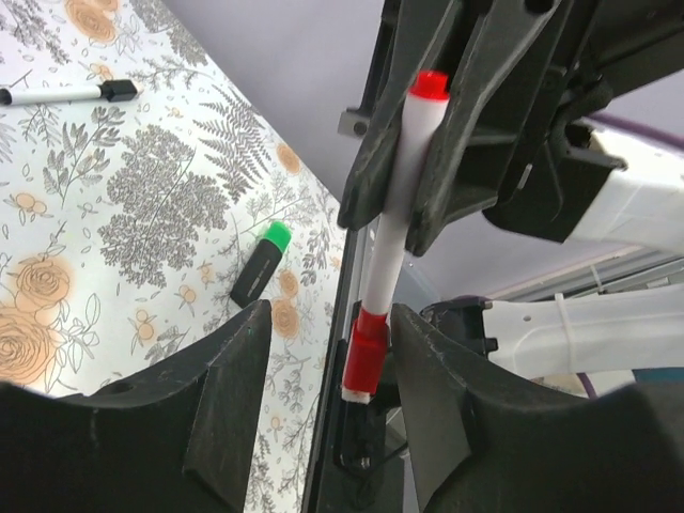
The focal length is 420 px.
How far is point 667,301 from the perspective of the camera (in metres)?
0.322

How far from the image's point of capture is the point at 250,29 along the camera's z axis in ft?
1.594

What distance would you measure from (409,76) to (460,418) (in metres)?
0.084

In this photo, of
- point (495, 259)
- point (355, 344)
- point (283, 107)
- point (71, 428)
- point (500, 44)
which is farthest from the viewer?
point (495, 259)

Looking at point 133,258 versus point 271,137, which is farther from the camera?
point 271,137

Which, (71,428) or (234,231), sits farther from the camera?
(234,231)

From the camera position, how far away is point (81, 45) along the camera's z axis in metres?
0.327

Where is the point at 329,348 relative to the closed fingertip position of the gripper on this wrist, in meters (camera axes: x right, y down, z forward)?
(-0.003, 0.074, 0.286)

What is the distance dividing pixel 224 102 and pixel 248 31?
4.04 inches

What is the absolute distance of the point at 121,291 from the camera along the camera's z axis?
0.276m

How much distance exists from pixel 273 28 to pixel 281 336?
35.3 centimetres

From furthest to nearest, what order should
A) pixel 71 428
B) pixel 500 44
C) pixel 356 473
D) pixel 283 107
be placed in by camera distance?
pixel 283 107
pixel 356 473
pixel 500 44
pixel 71 428

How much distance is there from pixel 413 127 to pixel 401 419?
0.451 meters

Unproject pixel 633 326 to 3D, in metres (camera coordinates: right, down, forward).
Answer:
(0.234, 0.052, 0.324)

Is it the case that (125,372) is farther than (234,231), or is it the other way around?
(234,231)

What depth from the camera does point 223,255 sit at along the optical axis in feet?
1.198

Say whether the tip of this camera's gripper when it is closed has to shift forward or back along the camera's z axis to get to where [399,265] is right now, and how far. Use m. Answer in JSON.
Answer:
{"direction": "back", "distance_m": 0.026}

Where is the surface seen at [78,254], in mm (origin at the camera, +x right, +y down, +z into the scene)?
(-161, -3, 262)

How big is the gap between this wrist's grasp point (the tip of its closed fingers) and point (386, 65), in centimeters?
9.3

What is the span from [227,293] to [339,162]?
0.306m

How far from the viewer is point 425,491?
0.298 feet

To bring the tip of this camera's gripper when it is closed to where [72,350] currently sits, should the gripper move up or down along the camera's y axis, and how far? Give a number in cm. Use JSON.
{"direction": "down", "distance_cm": 3.4}

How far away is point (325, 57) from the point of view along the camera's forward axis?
0.499m

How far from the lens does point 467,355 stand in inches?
3.70

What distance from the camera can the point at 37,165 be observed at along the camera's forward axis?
0.263 meters

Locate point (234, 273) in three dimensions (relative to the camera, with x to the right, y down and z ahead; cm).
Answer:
(-8.7, 1.1, 36.7)

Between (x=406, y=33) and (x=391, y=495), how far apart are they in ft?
1.419
